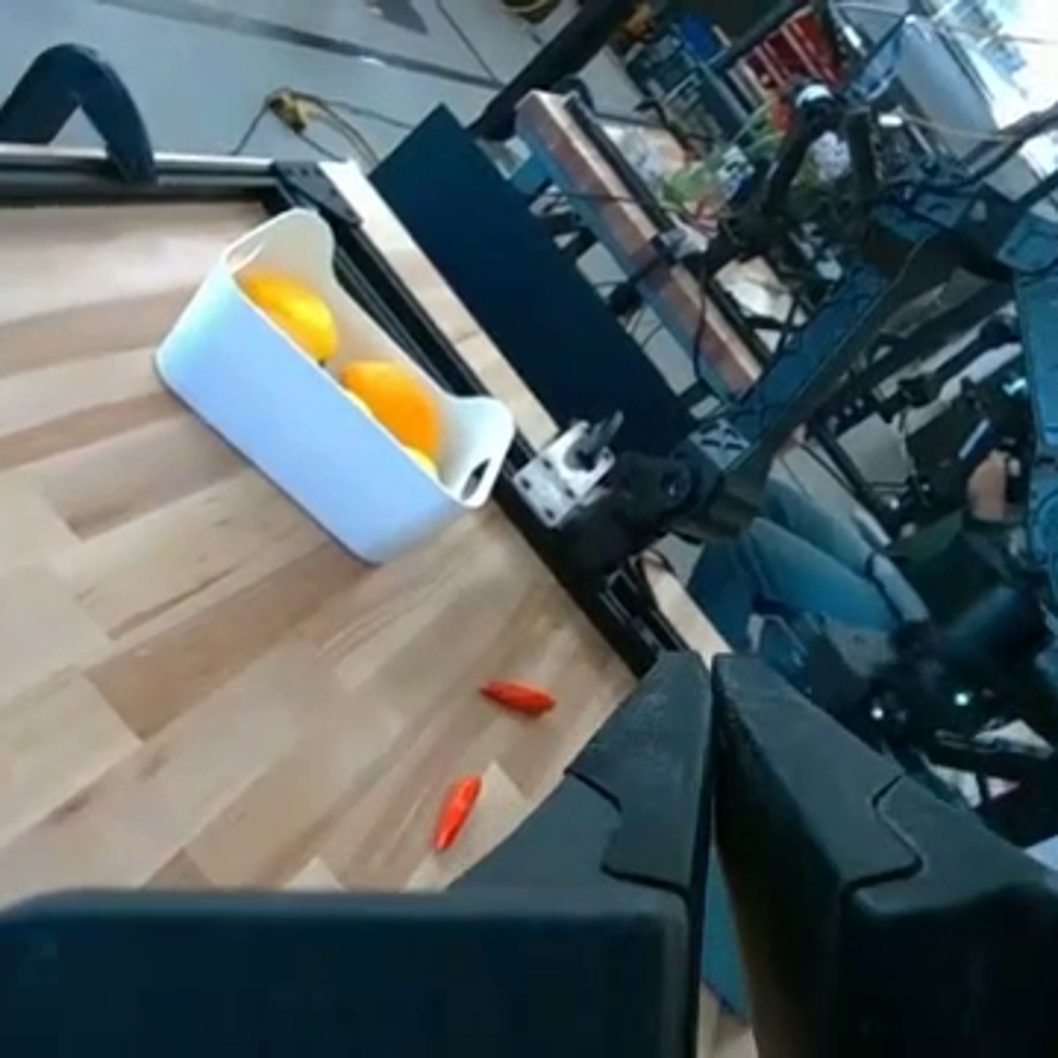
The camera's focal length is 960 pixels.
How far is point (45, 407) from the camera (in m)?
0.457
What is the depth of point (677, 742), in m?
0.081
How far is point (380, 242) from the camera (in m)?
0.834
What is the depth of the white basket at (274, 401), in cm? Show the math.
Real size ≈ 18.0 cm
Edges: (213, 269), (452, 516)
Size in the image = √((452 - 213)² + (516 - 269)²) = 344 px
Distance = focal length × real size / size in the image = 960 × 18.0 / 344 = 50.2 cm
